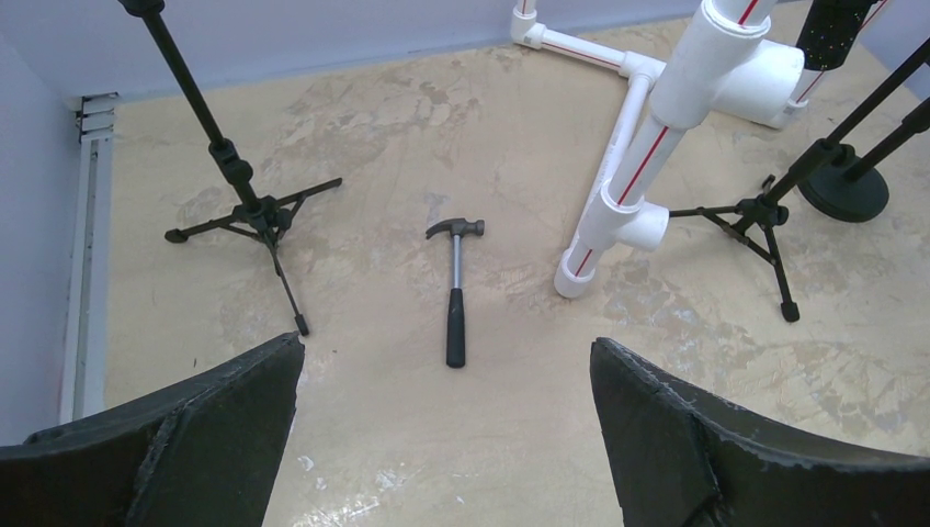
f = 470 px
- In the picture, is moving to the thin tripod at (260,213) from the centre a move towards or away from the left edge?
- Towards
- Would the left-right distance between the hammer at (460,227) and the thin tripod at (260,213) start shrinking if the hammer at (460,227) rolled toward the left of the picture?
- Yes
